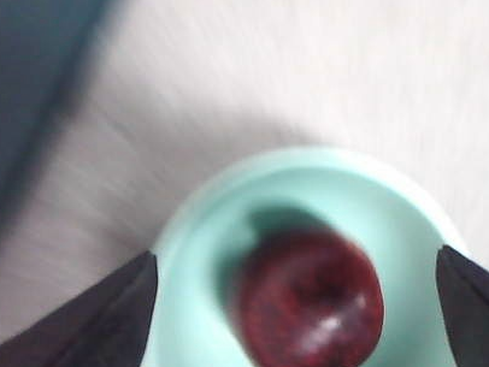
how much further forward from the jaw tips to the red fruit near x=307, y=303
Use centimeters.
5.5 centimeters
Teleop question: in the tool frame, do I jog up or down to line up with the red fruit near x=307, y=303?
down
